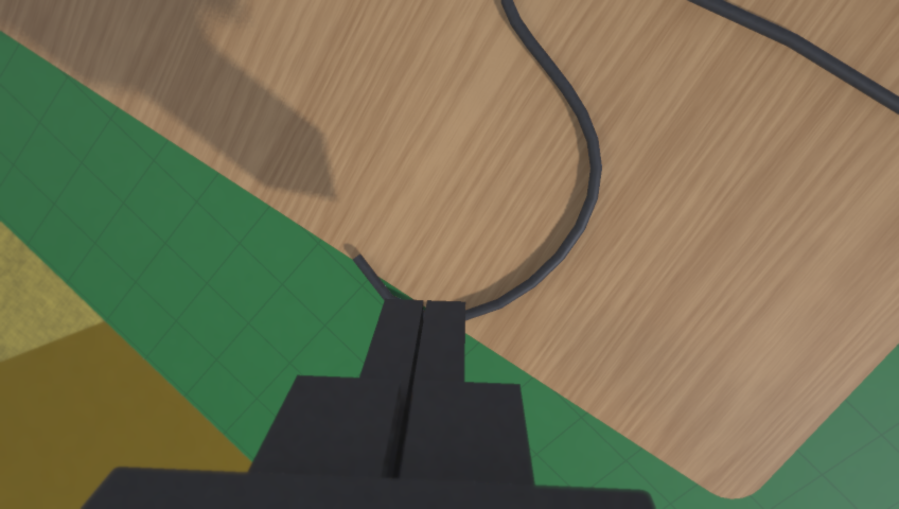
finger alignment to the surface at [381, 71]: left by 1 inch, up by 3 inches
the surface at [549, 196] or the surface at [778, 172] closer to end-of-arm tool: the surface at [549, 196]
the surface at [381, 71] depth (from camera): 7 inches
